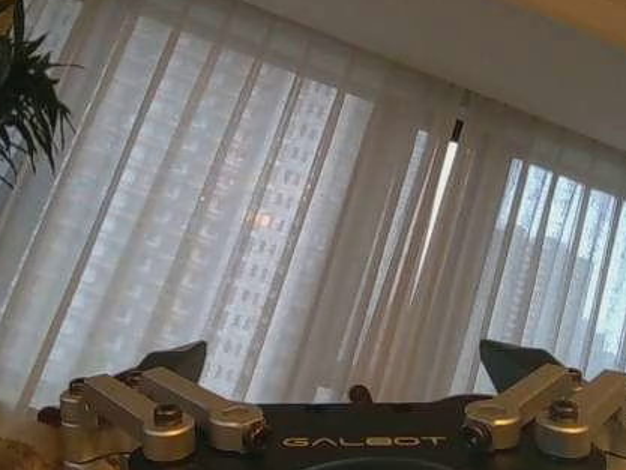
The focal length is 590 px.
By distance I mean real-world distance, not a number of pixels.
The spot at (237, 90) to the spot at (246, 20), how far? -> 0.33 meters
Let me know the depth of the spot at (313, 3). -> 2.23 meters
Is the spot at (416, 245) out past 1 meter from the camera? Yes or no? -> Yes
